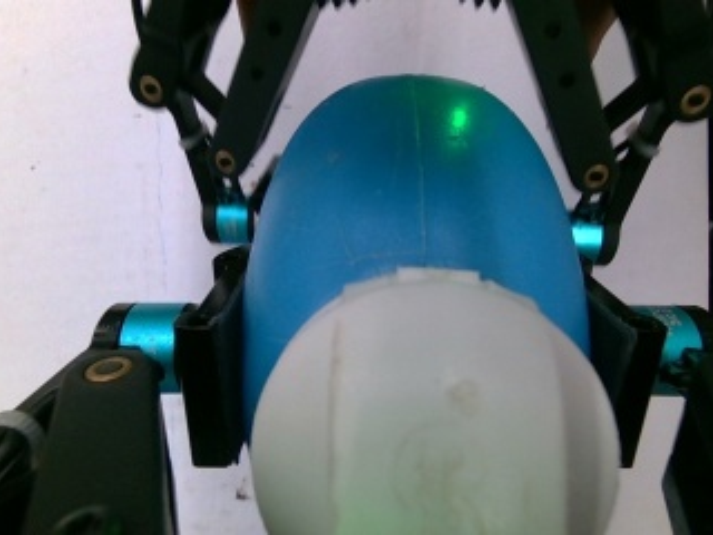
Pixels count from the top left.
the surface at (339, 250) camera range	76 mm
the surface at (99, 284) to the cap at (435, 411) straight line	278 mm
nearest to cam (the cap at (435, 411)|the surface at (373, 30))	The cap at (435, 411)
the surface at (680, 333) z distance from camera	79 mm
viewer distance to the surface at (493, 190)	79 mm
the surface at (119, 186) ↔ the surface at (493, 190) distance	258 mm
